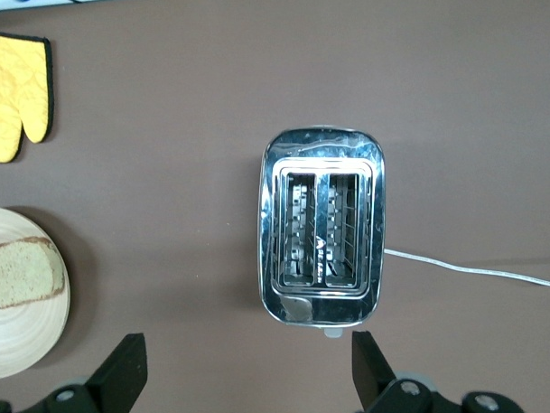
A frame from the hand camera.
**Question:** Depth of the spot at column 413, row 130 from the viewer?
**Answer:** 23.4 in

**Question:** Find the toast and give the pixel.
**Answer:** column 21, row 272

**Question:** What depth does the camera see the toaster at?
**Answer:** 16.8 in

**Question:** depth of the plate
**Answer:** 24.3 in

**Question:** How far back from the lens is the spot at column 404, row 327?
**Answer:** 23.8 in

